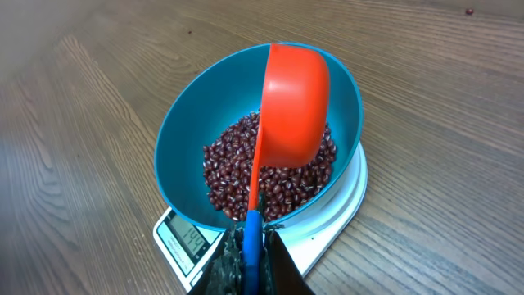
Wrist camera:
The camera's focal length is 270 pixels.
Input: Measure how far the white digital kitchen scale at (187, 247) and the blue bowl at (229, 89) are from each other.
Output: 163 mm
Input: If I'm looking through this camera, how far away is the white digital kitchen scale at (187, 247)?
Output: 264 mm
